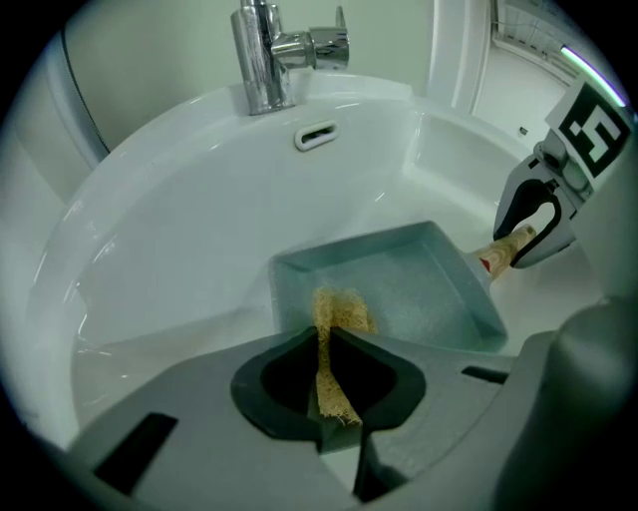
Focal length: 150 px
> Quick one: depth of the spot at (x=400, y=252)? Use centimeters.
17.4 cm
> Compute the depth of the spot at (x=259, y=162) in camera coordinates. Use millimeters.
95 mm
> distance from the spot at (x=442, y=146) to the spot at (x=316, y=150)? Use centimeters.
29.6 cm
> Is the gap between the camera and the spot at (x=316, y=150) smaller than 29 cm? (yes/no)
yes
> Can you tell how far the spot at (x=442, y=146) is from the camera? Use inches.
8.5 in
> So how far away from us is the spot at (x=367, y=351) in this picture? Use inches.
2.4 in
